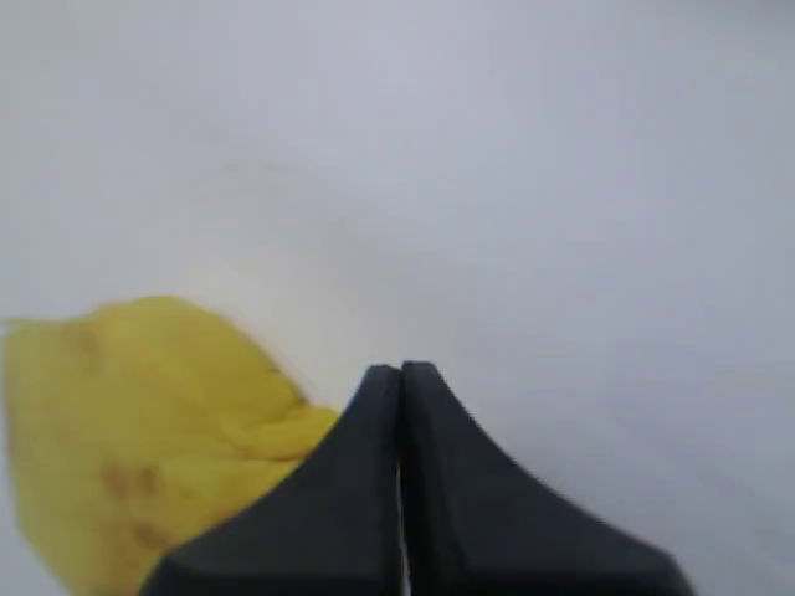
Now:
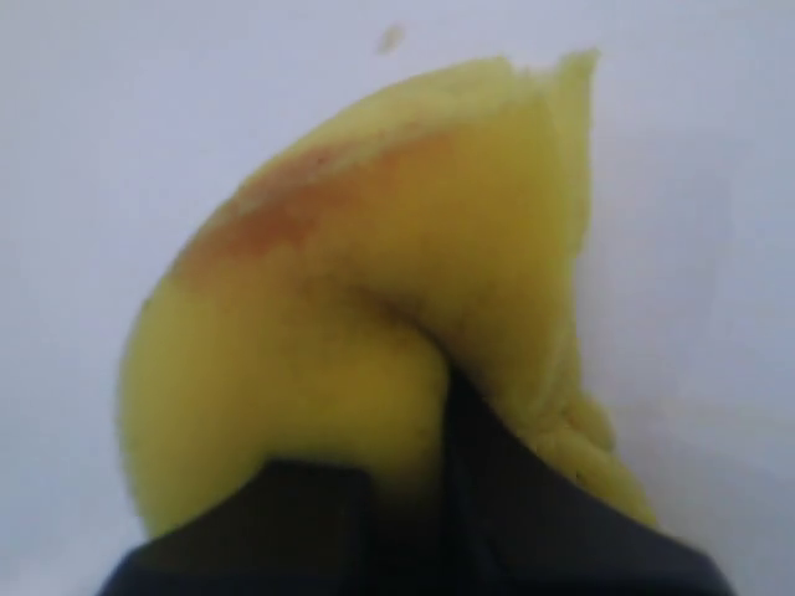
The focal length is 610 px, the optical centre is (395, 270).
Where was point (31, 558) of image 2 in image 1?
out of view
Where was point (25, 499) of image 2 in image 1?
out of view
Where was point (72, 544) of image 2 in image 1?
out of view
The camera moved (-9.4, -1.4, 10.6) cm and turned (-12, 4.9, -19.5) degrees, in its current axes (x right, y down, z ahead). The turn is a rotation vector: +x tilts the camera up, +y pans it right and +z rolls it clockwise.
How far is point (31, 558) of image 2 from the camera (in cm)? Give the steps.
Same point in image 1: out of view, so can't triangulate
Depth by eye ≈ 31.1 cm
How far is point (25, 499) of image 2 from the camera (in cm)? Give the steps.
Same point in image 1: out of view, so can't triangulate
Depth by eye ≈ 29.6 cm
